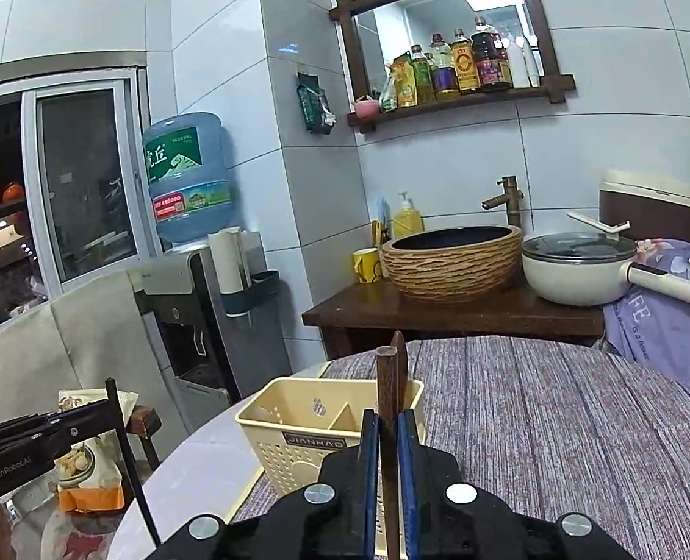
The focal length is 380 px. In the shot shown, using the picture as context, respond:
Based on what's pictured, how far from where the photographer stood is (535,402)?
0.430 metres

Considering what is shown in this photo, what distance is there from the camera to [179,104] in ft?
4.016

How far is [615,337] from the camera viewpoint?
1.934ft

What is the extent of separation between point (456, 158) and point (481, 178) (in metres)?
0.108

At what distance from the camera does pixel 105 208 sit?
1.102m

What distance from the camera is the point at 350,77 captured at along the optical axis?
1.236m

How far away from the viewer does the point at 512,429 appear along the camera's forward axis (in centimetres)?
39.1

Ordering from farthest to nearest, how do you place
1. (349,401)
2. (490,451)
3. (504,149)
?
(504,149)
(490,451)
(349,401)

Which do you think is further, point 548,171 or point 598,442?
point 548,171

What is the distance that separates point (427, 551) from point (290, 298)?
112.3 centimetres

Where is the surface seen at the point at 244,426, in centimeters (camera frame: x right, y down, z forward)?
(-8.1, 11.2, 27.3)

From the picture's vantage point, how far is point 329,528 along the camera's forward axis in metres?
0.068

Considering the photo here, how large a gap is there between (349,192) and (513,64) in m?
0.695

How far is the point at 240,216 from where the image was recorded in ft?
3.855

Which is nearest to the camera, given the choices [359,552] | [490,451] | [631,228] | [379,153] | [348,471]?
[359,552]

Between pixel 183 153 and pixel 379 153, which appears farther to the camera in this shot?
pixel 379 153

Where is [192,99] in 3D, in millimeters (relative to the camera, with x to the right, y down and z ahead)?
(-563, -663, 1175)

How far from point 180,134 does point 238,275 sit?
0.449 m

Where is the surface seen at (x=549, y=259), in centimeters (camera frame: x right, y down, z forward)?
(41.5, -5.0, 68.7)

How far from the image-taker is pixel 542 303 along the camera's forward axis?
2.499ft

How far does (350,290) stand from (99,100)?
1157 mm

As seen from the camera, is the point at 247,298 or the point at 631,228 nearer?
the point at 631,228

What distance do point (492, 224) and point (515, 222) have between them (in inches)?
4.61
